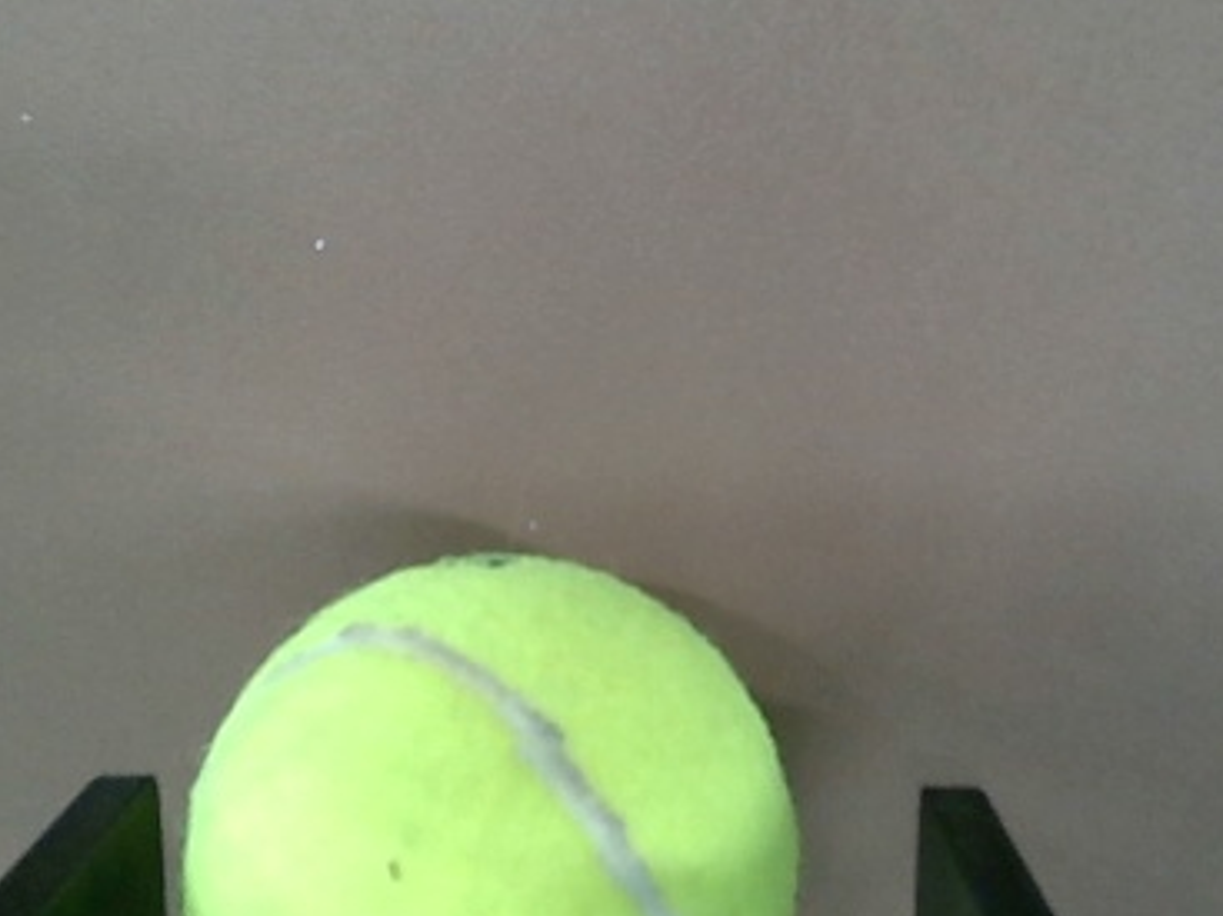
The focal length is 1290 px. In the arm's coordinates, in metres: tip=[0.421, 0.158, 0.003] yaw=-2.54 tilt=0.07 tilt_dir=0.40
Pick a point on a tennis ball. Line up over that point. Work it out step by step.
Tennis ball: pixel (491, 851)
Going straight down, the gripper lands at: (550, 817)
Error right in the picture ≈ 0.000 m
Error up in the picture ≈ 0.016 m (as if seen from straight overhead; perspective puts the point's pixel below the landing spot)
Picture right, in the arm's axes = (cos(yaw), sin(yaw)) = (cos(-2.54), sin(-2.54)) = (-0.824, -0.566)
Picture up, in the arm's axes = (-sin(yaw), cos(yaw)) = (0.566, -0.824)
Move = error right × picture right + error up × picture up = 0.000 × (-0.824, -0.566) + 0.016 × (0.566, -0.824) = (0.009, -0.013) m
Goal = tip + move = (0.421, 0.158) + (0.009, -0.013) = (0.430, 0.145) m
Length of the move = √(0.009² + (-0.013)²) = 0.016 m
Lined up before the move (within 0.02 m)? 0.016 < 0.02, so yes
